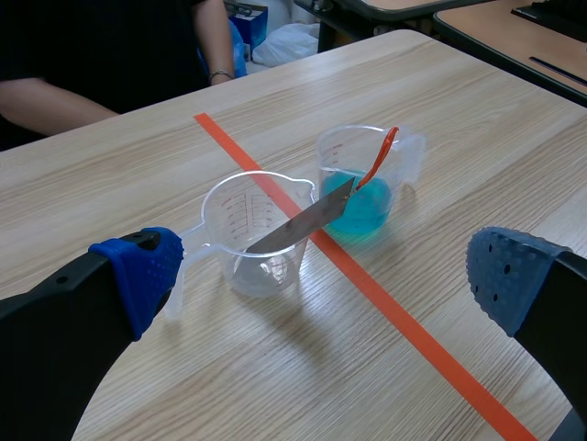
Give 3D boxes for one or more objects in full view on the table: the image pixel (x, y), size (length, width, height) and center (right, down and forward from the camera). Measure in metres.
clear plastic measuring cup: [237, 212]; [0.135, 0.091, 0.086]; [-0.049, 0.021, 0.330] m

